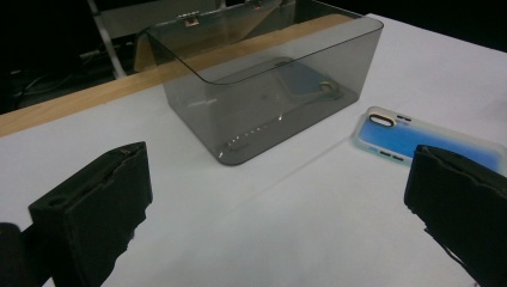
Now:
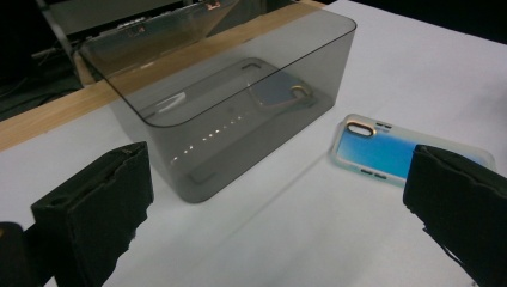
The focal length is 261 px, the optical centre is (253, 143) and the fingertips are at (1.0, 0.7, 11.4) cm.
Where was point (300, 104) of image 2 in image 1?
[327, 97]
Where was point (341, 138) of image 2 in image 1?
[363, 126]
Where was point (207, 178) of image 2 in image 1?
[241, 147]
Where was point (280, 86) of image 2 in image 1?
[309, 80]
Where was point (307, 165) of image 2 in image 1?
[331, 145]
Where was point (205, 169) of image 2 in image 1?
[239, 140]
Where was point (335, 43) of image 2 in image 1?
[362, 39]
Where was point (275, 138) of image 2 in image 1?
[303, 120]
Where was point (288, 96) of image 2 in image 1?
[316, 89]
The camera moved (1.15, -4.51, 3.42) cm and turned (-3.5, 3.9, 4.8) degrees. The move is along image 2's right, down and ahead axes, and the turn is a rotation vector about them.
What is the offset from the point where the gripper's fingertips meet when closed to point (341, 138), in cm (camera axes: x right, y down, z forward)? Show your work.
In image 1: (363, 126)
Lens distortion: small
Corrected for the turn = (363, 126) rotated by (3.5, -3.9, -4.8) degrees = (341, 102)
Shift in y = 102 - 138 = -36 px
Pixels from centre = 102 - 143 = -41 px
Depth = (focal length * move down - pixels from centre * move ahead) / shift = (261 * (-4.51) - (-41) * 3.42) / (-36) = (-1177.11 - (-140.22)) / (-36) = -1036.89 / (-36) = 28.8 cm
Right of the camera = (x - centre x) * depth / focal length = (341 - 253) * 28.8 / 261 = 9.7 cm
Down from the camera = (y - centre y) * depth / focal length = (138 - 143) * 28.8 / 261 = -0.6 cm
From the fingertips = (right, down, depth) - fingertips = (9.7, -0.6, 28.8) - (1.0, 0.7, 11.4) = (8.7, -1.3, 17.4) cm
Between the fingers? no
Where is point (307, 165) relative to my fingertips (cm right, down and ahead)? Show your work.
In image 1: (331, 145)
Lens distortion: small
Corrected for the turn = (331, 145) rotated by (3.5, -3.9, -4.8) degrees = (311, 123)
Shift in y = 123 - 165 = -42 px
Pixels from centre = 123 - 143 = -20 px
Depth = (focal length * move down - pixels from centre * move ahead) / shift = (261 * (-4.51) - (-20) * 3.42) / (-42) = (-1177.11 - (-68.4)) / (-42) = -1108.71 / (-42) = 26.4 cm
Right of the camera = (x - centre x) * depth / focal length = (307 - 253) * 26.4 / 261 = 5.5 cm
Down from the camera = (y - centre y) * depth / focal length = (165 - 143) * 26.4 / 261 = 2.2 cm
From the fingertips = (right, down, depth) - fingertips = (5.5, 2.2, 26.4) - (1.0, 0.7, 11.4) = (4.5, 1.5, 15.0) cm
Between the fingers? no
